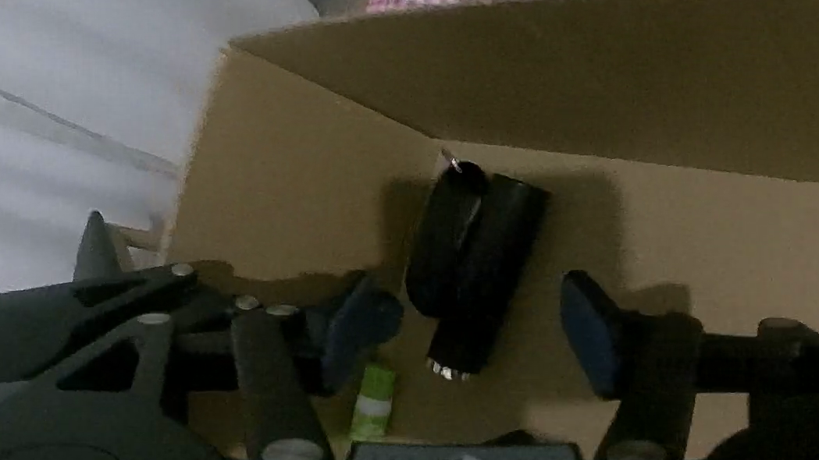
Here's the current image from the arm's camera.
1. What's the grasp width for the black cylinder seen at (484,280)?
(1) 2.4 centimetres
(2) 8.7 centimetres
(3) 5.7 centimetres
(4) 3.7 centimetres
1
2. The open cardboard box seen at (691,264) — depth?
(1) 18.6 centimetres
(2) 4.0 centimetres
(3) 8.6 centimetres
1
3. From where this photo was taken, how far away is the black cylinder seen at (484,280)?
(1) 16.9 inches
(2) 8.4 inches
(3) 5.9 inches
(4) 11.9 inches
2
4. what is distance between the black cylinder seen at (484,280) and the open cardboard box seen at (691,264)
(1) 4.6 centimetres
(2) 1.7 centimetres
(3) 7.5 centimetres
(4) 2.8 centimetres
3
